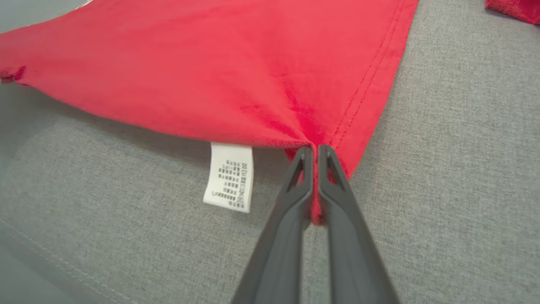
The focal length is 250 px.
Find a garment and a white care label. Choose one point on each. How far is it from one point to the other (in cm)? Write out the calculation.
Garment: pixel (244, 50), depth: about 21.3 cm
White care label: pixel (229, 178), depth: about 12.1 cm
Offset across the image: about 9.1 cm
Depth offset = 21.3 - 12.1 = 9.2 cm
Distance = sqrt(offset across the image^2 + depth offset^2) = sqrt(9.1^2 + 9.2^2) = 12.9 cm
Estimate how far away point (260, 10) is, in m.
0.245
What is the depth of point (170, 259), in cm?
14.5
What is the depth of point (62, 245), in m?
0.166
